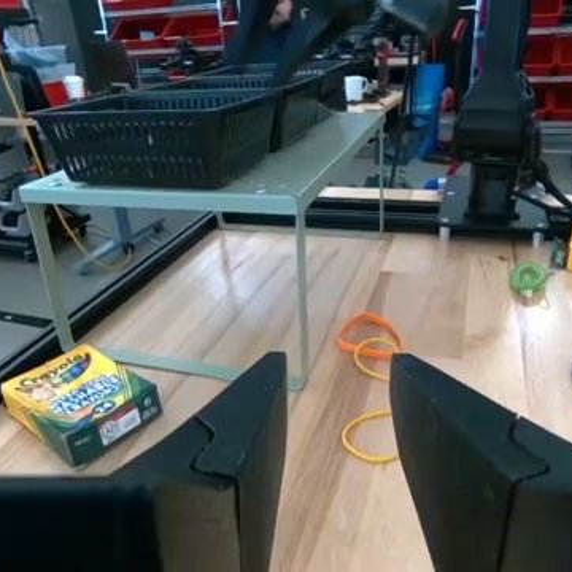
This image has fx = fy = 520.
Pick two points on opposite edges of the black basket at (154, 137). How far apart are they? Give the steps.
Physical span ≈ 15.9 cm
Edge pixels: (48, 139), (269, 139)
Apparent span = 269 - 48 = 221 px
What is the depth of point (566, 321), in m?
0.455
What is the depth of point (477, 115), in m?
0.564
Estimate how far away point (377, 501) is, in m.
0.299
